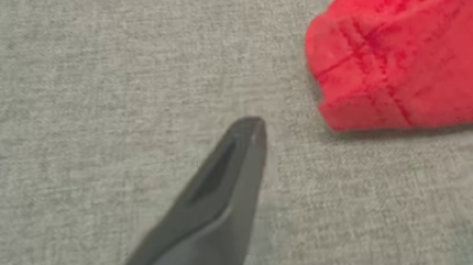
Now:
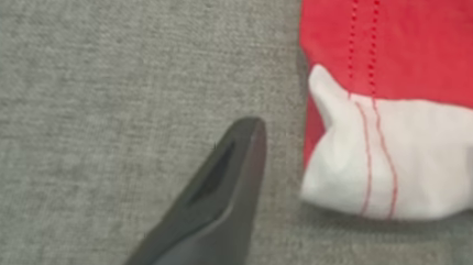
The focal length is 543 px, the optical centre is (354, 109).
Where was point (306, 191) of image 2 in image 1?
out of view
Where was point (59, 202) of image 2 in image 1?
out of view
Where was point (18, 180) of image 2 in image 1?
out of view
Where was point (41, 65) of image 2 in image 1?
out of view
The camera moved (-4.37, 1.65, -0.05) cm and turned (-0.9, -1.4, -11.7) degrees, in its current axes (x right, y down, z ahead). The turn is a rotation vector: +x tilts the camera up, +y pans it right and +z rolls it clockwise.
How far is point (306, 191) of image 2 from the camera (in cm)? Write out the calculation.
Same point in image 1: out of view, so can't triangulate
Depth by eye ≈ 9.7 cm
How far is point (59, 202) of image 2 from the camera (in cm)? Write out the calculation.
Same point in image 1: out of view, so can't triangulate
Depth by eye ≈ 9.4 cm
